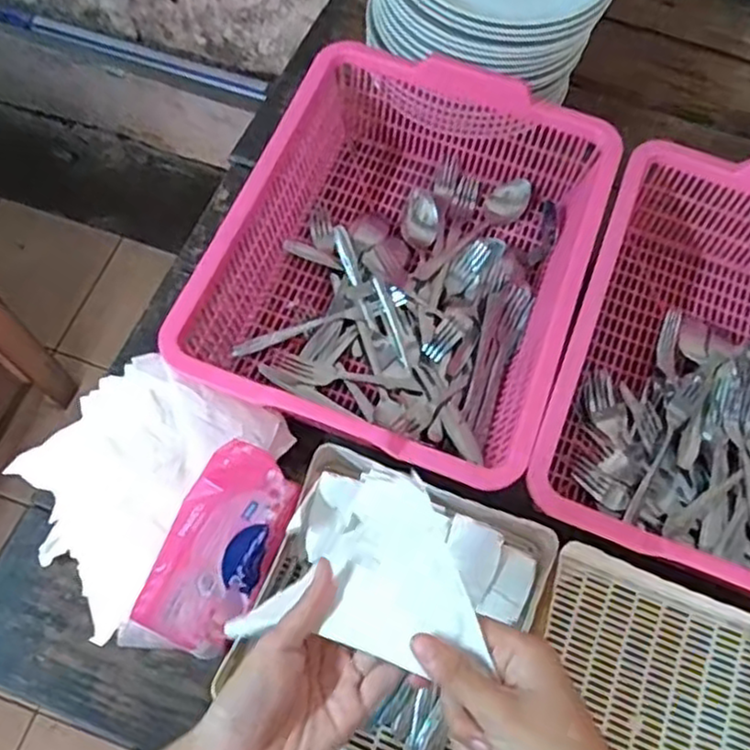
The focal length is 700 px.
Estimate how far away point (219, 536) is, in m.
0.520
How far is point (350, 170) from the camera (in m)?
0.611
